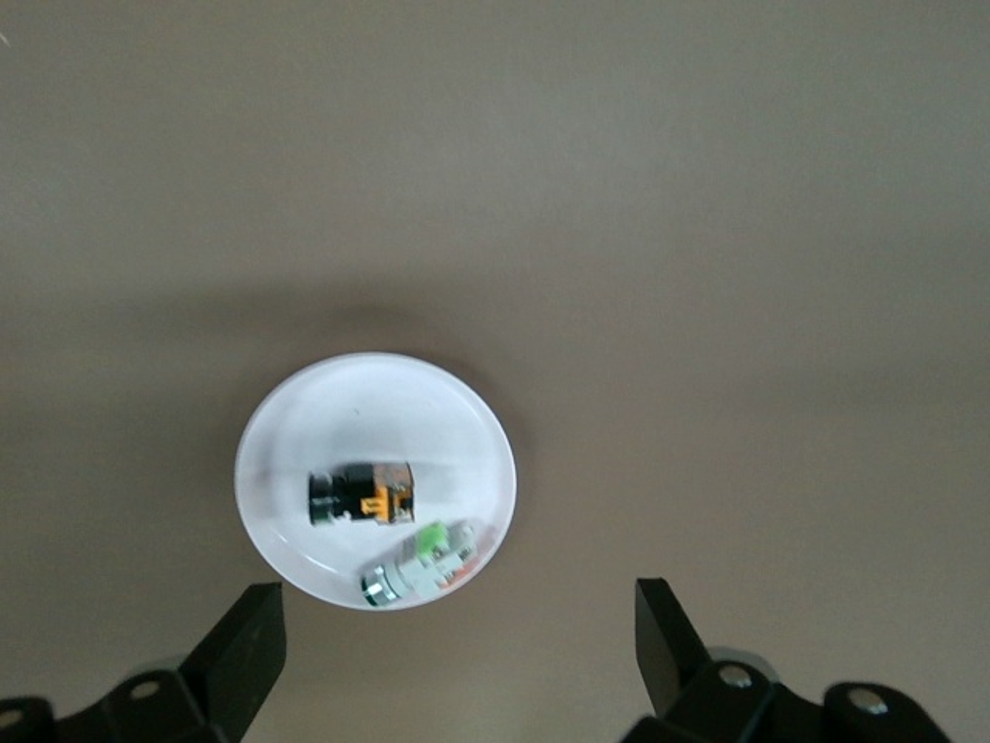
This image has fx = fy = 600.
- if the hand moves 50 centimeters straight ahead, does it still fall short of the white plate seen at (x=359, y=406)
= No.
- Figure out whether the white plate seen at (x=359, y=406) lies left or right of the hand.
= left
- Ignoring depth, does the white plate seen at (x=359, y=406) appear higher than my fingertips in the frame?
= Yes.
